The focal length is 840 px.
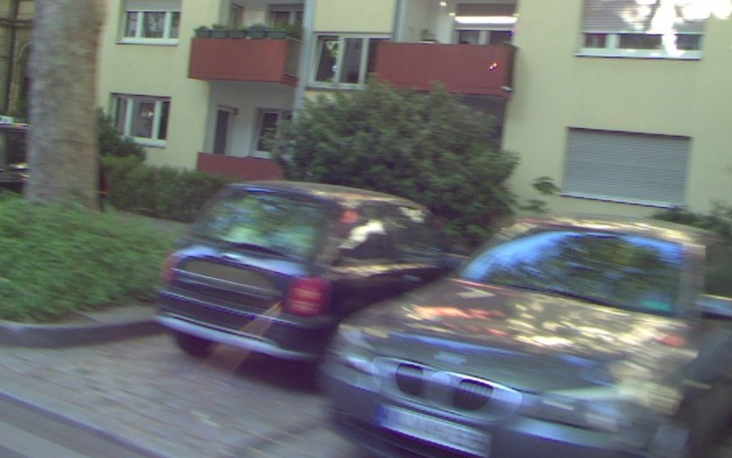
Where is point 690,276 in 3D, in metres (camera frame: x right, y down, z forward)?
(2.07, 0.28, 5.32)

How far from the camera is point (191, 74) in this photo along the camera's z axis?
2116 centimetres

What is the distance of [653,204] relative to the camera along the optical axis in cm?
1603

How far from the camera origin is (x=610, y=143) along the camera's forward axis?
16526 mm

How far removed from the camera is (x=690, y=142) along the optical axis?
51.5 feet

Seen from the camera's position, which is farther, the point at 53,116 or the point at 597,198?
the point at 597,198

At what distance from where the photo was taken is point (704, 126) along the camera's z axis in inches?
607

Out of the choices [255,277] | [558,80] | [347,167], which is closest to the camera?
[255,277]

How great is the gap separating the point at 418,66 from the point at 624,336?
13996 mm

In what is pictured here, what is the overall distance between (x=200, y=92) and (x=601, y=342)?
62.4ft

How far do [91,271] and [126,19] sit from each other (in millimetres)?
18026

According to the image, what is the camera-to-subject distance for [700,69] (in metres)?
15.5

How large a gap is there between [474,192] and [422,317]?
32.1ft

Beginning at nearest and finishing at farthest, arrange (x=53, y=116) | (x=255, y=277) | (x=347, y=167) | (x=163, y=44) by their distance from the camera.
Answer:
(x=255, y=277) → (x=53, y=116) → (x=347, y=167) → (x=163, y=44)

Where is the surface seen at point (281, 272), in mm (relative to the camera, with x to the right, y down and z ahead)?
(-585, 289, 5849)

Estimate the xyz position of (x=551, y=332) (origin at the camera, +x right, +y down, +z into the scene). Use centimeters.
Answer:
(95, 50, 426)

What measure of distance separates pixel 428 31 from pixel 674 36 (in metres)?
5.83

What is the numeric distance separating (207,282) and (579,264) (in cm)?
278

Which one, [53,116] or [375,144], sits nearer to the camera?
[53,116]

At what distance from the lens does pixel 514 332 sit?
4.31 metres

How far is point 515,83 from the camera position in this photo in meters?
17.3

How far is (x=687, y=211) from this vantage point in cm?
1558

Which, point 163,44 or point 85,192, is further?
point 163,44
